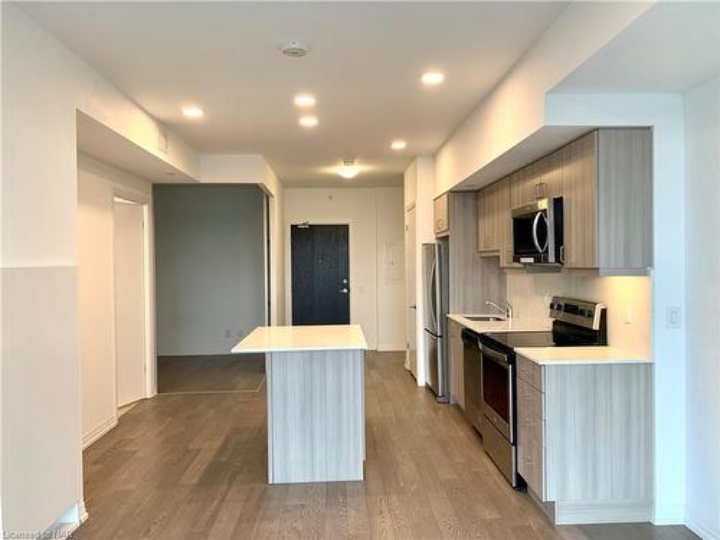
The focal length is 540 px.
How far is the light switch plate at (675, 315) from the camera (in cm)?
284.8
